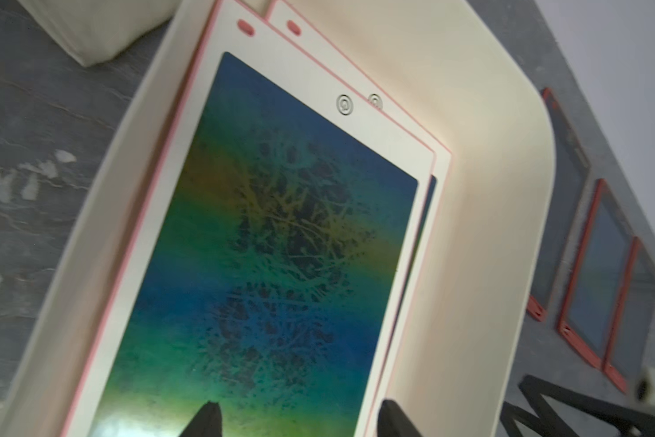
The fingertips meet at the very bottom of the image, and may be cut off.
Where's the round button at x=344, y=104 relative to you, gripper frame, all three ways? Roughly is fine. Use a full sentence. My fingers reach the round button at x=344, y=104 once I move 1 inch right, 3 inches up and 7 inches forward.
